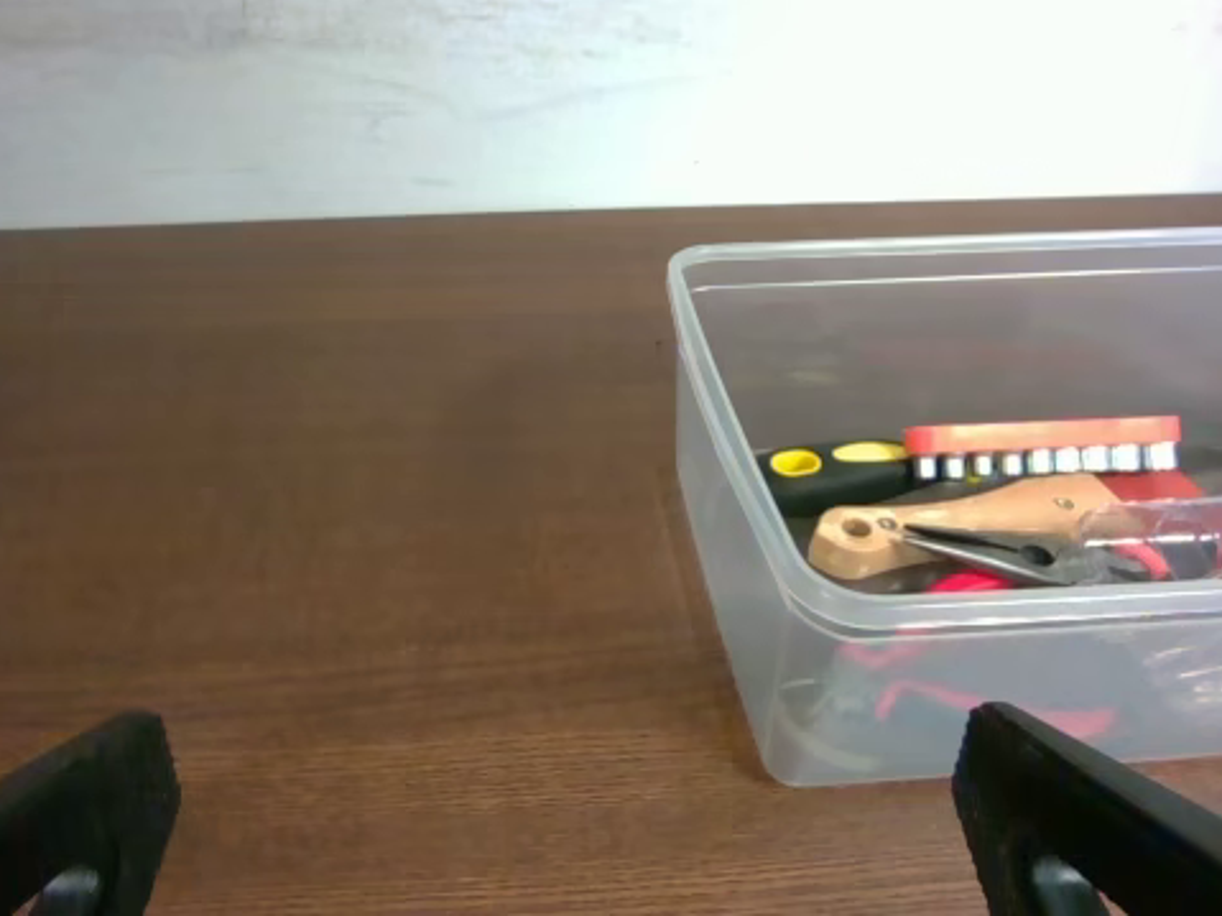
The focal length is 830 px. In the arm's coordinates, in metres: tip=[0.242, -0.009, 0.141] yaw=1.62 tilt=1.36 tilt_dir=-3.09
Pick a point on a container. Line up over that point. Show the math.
Container: pixel (850, 340)
Spot straight below the gripper: below the picture
Gap right in the picture ≈ 0.114 m
Gap up in the picture ≈ 0.248 m
Picture right, in the arm's axes = (cos(yaw), sin(yaw)) = (cos(1.62), sin(1.62)) = (-0.049, 0.999)
Picture up, in the arm's axes = (-sin(yaw), cos(yaw)) = (-0.999, -0.049)
Move = gap right × picture right + gap up × picture up = 0.114 × (-0.049, 0.999) + 0.248 × (-0.999, -0.049) = (-0.253, 0.102) m
New position = tip + move = (0.242, -0.009) + (-0.253, 0.102) = (-0.011, 0.093) m
Length of the move = √((-0.253)² + 0.102²) = 0.273 m
Lined up before the move (within 0.02 m)? 0.273 ≥ 0.02, so no
